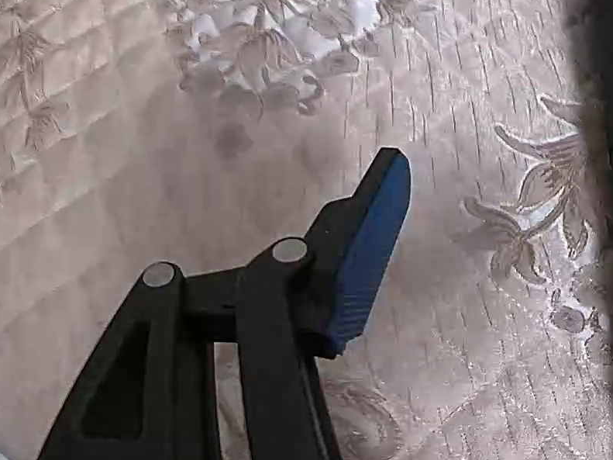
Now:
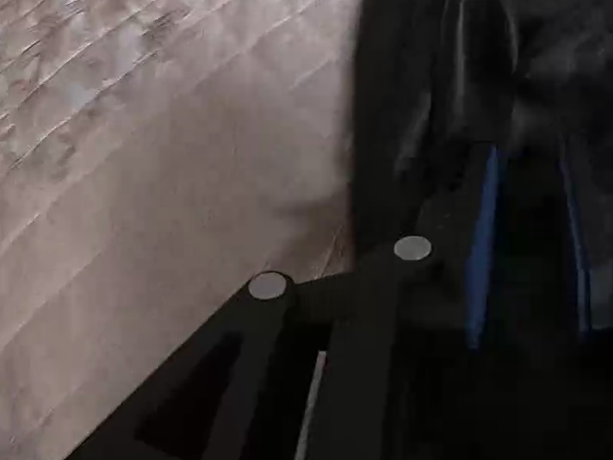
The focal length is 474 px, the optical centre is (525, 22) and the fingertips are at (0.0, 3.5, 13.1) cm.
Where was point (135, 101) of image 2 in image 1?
[383, 56]
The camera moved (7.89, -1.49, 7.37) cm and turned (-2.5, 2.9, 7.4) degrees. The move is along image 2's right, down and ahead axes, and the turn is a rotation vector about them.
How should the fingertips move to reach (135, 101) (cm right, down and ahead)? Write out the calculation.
Same point in image 1: (383, 56)
Lens distortion: too large to triangulate
Estimated depth ≈ 13.9 cm
Right of the camera ≈ -15.5 cm
Down from the camera ≈ 3.1 cm
From the fingertips = (right, down, depth) - fingertips = (-15.5, 3.1, 13.9) - (0.0, 3.5, 13.1) = (-15.5, -0.4, 0.8) cm
Between the fingers? no
